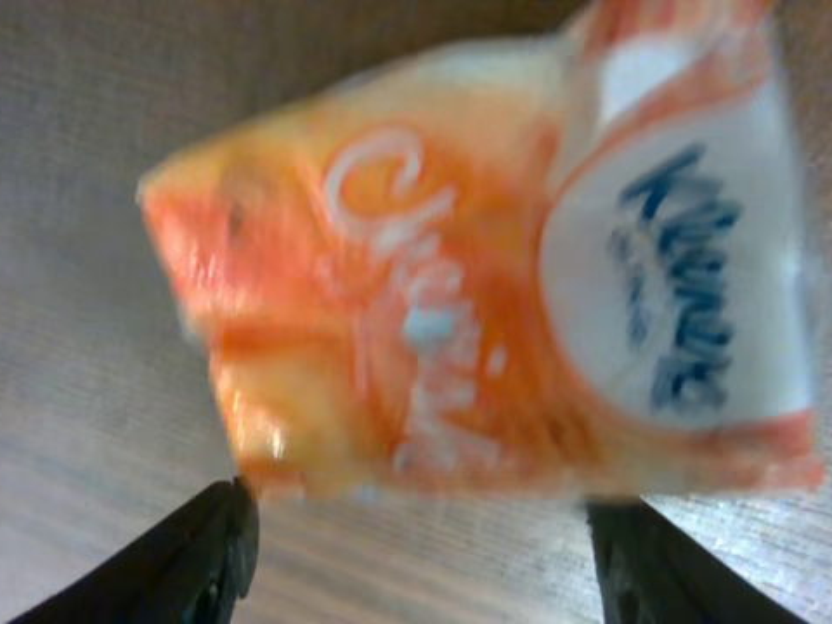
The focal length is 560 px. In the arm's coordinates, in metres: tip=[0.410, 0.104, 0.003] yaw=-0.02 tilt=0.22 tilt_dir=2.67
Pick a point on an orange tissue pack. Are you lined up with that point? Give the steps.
Orange tissue pack: at (468, 260)
Spot straight below the gripper: (422, 480)
Error right in the picture ≈ 0.009 m
Error up in the picture ≈ 0.046 m
Picture right, in the arm's axes = (cos(yaw), sin(yaw)) = (cos(-0.02), sin(-0.02)) = (1.000, -0.020)
Picture up, in the arm's axes = (-sin(yaw), cos(yaw)) = (0.020, 1.000)
Move = error right × picture right + error up × picture up = 0.009 × (1.000, -0.020) + 0.046 × (0.020, 1.000) = (0.010, 0.046) m
Target = tip + move = (0.410, 0.104) + (0.010, 0.046) = (0.420, 0.150) m
Length of the move = √(0.010² + 0.046²) = 0.047 m
Lined up (within 0.02 m)? 0.047 ≥ 0.02, so no
